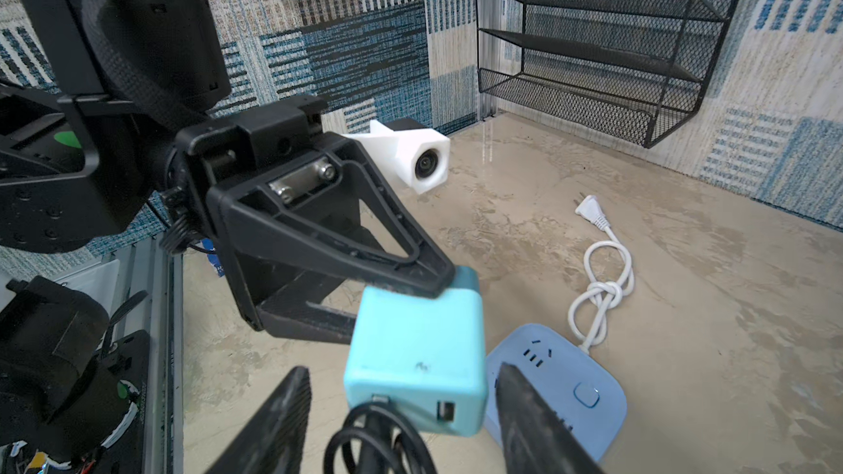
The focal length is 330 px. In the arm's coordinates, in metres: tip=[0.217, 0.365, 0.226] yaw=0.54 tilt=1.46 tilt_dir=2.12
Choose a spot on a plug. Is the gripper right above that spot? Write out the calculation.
Plug: pixel (417, 348)
Spot straight below the gripper: (400, 388)
Gap right in the image ~ 0.006 m
Gap up in the image ~ 0.004 m
Image right, in the arm's axes = (cos(yaw), sin(yaw)) = (cos(0.54), sin(0.54)) = (0.858, 0.514)
Image up, in the arm's axes = (-sin(yaw), cos(yaw)) = (-0.514, 0.858)
Move = gap right * image right + gap up * image up = 0.006 * (0.858, 0.514) + 0.004 * (-0.514, 0.858) = (0.003, 0.007) m
New position = tip + move = (0.217, 0.365) + (0.003, 0.007) = (0.220, 0.372) m
Distance to move = sqrt(0.003**2 + 0.007**2) = 0.008 m
Lined up (within 0.02 m)? 0.008 < 0.02, so yes
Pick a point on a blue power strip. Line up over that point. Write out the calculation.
Blue power strip: pixel (562, 392)
Spot straight below the gripper: (400, 388)
Gap right in the image ~ 0.105 m
Gap up in the image ~ 0.084 m
Image right, in the arm's axes = (cos(yaw), sin(yaw)) = (cos(0.54), sin(0.54)) = (0.858, 0.514)
Image up, in the arm's axes = (-sin(yaw), cos(yaw)) = (-0.514, 0.858)
Move = gap right * image right + gap up * image up = 0.105 * (0.858, 0.514) + 0.084 * (-0.514, 0.858) = (0.047, 0.126) m
New position = tip + move = (0.217, 0.365) + (0.047, 0.126) = (0.264, 0.491) m
Distance to move = sqrt(0.047**2 + 0.126**2) = 0.134 m
Lined up before the move (within 0.02 m)? 0.134 >= 0.02, so no
